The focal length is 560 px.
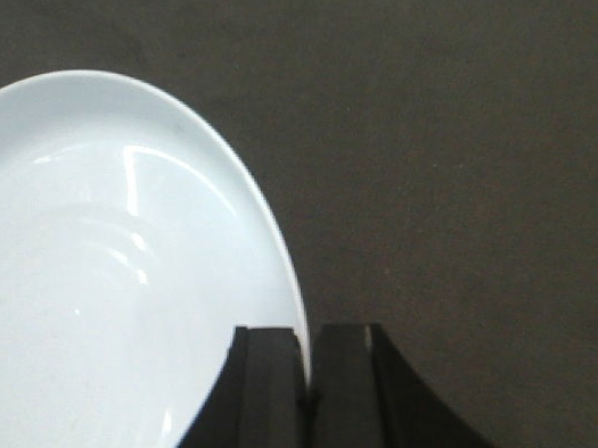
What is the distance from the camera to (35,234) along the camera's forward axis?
7.22 inches

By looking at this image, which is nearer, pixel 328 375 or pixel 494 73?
pixel 328 375

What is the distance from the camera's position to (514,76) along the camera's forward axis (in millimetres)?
509

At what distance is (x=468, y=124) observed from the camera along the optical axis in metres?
0.49

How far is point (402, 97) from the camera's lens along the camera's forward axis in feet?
1.71

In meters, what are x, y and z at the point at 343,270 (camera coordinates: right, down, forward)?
(0.036, 0.037, 0.456)

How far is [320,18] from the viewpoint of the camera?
58.5 cm

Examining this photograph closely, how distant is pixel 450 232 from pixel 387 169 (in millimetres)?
74

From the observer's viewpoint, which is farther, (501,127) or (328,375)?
(501,127)

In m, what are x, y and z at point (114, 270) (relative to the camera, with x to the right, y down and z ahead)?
(-0.056, 0.014, 0.173)

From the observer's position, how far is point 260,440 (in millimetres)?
84

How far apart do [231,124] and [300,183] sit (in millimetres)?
102

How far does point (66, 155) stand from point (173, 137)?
0.04 meters

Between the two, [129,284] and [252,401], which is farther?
[129,284]

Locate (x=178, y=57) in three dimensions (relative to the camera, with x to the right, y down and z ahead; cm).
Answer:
(-13.1, -18.1, 60.9)

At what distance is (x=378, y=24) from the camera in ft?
1.87

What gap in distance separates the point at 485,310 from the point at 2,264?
1.123ft

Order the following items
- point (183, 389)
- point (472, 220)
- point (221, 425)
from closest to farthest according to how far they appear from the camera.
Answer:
point (221, 425) < point (183, 389) < point (472, 220)

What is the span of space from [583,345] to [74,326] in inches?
14.09

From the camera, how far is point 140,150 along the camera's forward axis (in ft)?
0.57

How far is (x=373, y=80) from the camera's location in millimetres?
534

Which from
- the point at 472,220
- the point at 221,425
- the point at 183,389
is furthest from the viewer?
the point at 472,220

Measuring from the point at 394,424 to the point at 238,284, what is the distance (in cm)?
8.0
